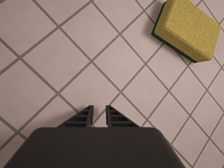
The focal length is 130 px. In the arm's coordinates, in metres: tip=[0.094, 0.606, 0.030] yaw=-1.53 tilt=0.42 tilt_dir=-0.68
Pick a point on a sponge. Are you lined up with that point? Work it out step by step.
Sponge: pixel (186, 29)
Going straight down, the gripper lands at: (97, 107)
Gap right in the image ≈ 0.114 m
Gap up in the image ≈ 0.100 m
Image right, in the arm's axes = (cos(yaw), sin(yaw)) = (cos(-1.53), sin(-1.53)) = (0.041, -0.999)
Image up, in the arm's axes = (-sin(yaw), cos(yaw)) = (0.999, 0.041)
Move = gap right × image right + gap up × image up = 0.114 × (0.041, -0.999) + 0.100 × (0.999, 0.041) = (0.105, -0.110) m
Goal = tip + move = (0.094, 0.606) + (0.105, -0.110) = (0.199, 0.496) m
Distance to move = √(0.105² + (-0.110)²) = 0.152 m
Lined up (within 0.02 m)? 0.152 ≥ 0.02, so no
